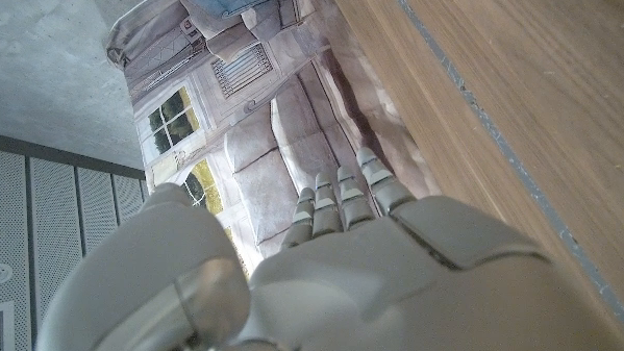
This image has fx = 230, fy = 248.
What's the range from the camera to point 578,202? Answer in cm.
23.0

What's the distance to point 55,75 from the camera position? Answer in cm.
92.2

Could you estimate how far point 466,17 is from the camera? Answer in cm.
26.7

